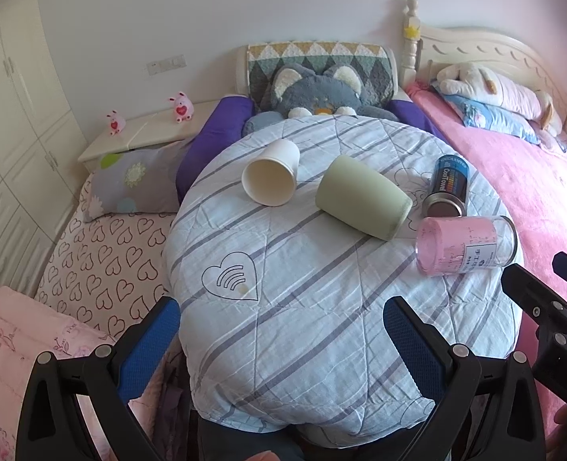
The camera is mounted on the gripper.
the pale green cup near column 363, row 197 depth from viewpoint:
0.266 meters.
the blue-black can near column 447, row 185 depth from viewpoint:
0.264 meters.
the heart-print sheet near column 106, row 261 depth from viewpoint:
0.829 meters.
the spot at pixel column 309, row 411 depth from viewpoint:
0.185 meters.
the white paper cup near column 272, row 173 depth from viewpoint:
0.318 meters.
the grey plush cat near column 317, row 93 depth from viewpoint:
0.865 meters.
